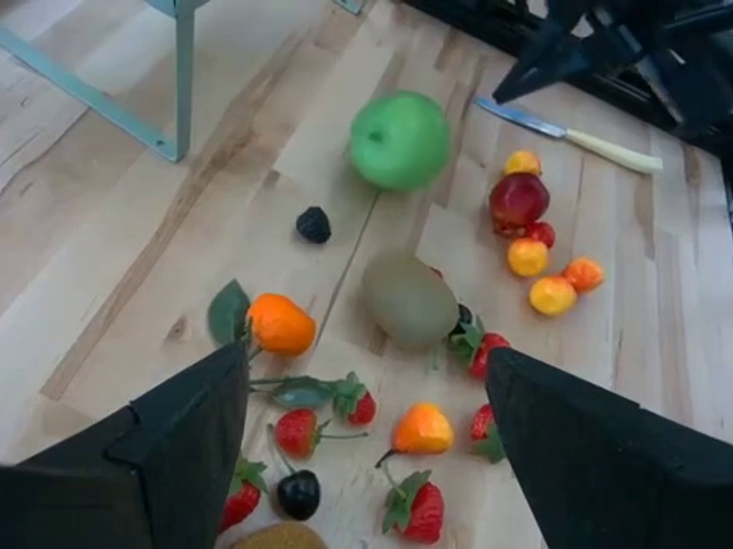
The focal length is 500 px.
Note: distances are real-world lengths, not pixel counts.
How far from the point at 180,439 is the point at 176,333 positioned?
0.811 ft

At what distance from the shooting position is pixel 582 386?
86 mm

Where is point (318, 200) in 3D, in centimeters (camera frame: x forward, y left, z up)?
(38.7, 3.9, 5.8)

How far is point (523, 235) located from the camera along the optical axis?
42.7 cm

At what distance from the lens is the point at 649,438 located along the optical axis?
0.226ft

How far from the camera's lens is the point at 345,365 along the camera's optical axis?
0.324 metres

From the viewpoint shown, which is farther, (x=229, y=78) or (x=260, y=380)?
(x=229, y=78)

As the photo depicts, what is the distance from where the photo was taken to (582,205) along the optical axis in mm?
495

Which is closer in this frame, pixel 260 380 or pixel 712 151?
pixel 260 380

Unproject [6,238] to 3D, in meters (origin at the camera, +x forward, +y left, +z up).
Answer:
(0.289, 0.225, 0.022)

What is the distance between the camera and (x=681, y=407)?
404 millimetres

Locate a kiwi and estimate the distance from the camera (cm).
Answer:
(410,298), 32.2 cm

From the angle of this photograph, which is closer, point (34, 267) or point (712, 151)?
point (34, 267)

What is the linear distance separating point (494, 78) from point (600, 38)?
0.249 m

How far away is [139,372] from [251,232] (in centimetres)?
12.5

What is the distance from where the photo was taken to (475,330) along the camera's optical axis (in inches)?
13.70

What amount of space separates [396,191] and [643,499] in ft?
1.209

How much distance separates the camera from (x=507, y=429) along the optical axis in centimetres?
9.9
